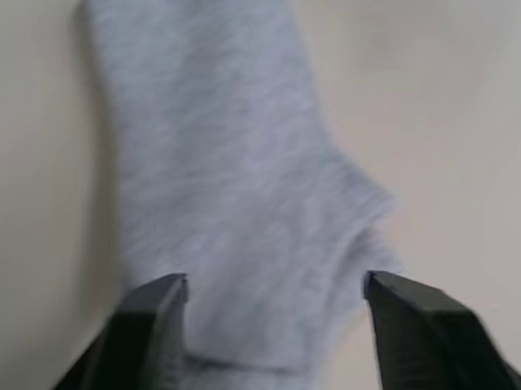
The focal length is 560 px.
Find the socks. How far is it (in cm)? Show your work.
Pixel: (220, 151)
Edges: (117, 181), (338, 148)
Apparent span = √((338 - 117)² + (181 - 148)²) = 223 px
Actual span ≈ 6.7 cm
Depth = focal length · actual span / apparent span = 560 · 6.7 / 223 = 16.8 cm
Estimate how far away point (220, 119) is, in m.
0.16
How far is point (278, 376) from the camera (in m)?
0.13
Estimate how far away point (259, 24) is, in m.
0.19
